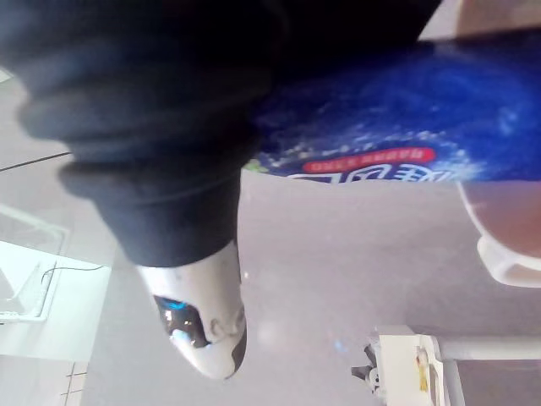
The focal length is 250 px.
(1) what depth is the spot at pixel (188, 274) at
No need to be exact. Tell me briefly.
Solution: The distance between the lens and the spot at pixel (188, 274) is 0.06 meters.
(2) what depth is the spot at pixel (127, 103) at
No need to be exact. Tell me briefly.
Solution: The distance between the lens and the spot at pixel (127, 103) is 0.04 meters.
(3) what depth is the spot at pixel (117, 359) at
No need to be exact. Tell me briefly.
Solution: The distance between the lens and the spot at pixel (117, 359) is 1.40 meters.
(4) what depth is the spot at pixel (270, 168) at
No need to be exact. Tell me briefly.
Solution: The distance between the lens and the spot at pixel (270, 168) is 0.08 meters.
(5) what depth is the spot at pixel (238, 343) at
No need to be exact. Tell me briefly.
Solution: The distance between the lens and the spot at pixel (238, 343) is 0.10 meters.
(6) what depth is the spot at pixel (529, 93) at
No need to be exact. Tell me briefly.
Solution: The distance between the lens and the spot at pixel (529, 93) is 0.05 meters.
